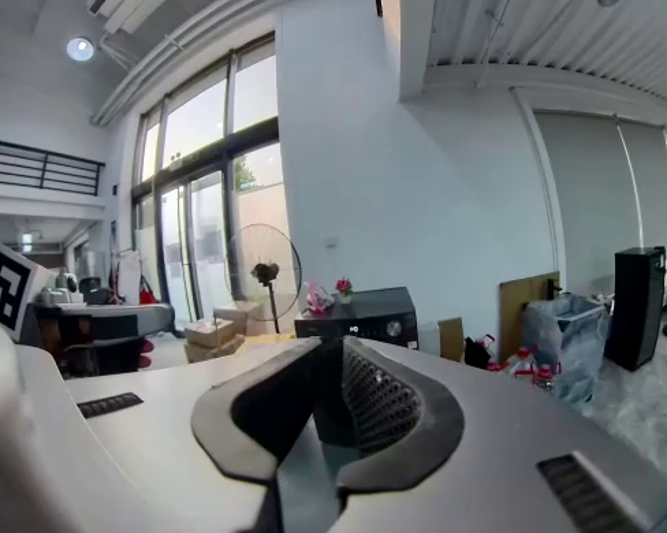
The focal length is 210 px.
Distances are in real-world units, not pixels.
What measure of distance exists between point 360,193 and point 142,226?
3.92 m

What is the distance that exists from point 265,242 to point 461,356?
216.5 cm

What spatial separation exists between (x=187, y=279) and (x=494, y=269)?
359.2cm

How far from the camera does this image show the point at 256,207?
7.413ft

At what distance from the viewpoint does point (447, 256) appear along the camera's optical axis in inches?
60.73

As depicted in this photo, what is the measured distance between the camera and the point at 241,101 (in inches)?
83.34

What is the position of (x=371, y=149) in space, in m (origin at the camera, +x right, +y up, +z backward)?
(0.329, 0.985, -1.564)

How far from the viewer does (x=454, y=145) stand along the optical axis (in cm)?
140.4

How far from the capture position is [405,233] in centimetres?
159.9

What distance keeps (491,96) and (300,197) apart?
2.07m

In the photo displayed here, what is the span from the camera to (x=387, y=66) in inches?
54.96

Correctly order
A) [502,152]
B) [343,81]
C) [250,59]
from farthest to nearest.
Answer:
[250,59] → [343,81] → [502,152]

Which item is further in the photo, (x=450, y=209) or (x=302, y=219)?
(x=302, y=219)

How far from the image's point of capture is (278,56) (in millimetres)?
1606

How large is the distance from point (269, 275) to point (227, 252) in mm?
1059

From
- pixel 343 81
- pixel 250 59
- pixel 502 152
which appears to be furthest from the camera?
pixel 250 59

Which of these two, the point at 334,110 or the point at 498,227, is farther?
the point at 334,110

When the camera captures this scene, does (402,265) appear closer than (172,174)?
Yes

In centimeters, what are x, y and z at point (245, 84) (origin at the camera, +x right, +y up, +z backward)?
(-124.2, 252.5, -207.4)

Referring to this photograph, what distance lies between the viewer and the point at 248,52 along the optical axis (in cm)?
203.8

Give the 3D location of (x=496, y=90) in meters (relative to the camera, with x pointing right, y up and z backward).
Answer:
(1.574, 1.579, -1.213)

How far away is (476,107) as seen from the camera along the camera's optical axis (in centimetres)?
129.6

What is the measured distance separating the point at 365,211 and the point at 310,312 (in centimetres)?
95.6
